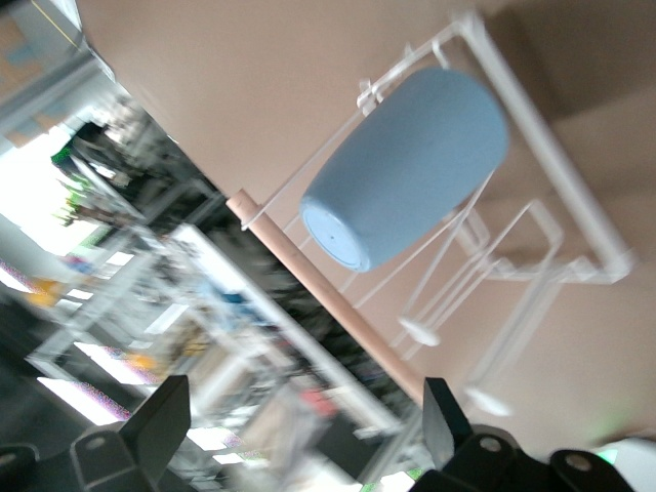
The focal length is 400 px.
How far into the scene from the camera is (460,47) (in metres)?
0.261

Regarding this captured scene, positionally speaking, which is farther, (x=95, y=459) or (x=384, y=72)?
(x=384, y=72)

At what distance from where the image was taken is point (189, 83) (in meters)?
0.597

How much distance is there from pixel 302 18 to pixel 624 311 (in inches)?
14.84

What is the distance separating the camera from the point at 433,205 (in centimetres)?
20.6

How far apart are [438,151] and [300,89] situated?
0.265 m

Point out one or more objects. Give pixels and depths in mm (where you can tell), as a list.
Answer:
- wooden rod [328,297]: 260 mm
- white wire cup holder [558,174]
- light-blue cup [409,168]: 196 mm

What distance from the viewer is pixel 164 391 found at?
13.4 cm

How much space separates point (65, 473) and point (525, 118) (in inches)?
11.55

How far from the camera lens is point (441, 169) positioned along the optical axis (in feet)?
0.656

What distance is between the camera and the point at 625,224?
280mm

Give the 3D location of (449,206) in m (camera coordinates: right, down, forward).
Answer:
(0.065, -0.024, 0.217)

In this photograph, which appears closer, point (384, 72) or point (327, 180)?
point (327, 180)

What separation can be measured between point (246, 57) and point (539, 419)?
27.47 inches

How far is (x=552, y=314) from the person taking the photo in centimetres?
41.5

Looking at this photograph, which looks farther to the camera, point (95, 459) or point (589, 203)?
point (589, 203)

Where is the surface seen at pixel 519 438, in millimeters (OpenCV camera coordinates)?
(379, 379, 794)

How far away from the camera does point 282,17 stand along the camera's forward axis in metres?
0.356
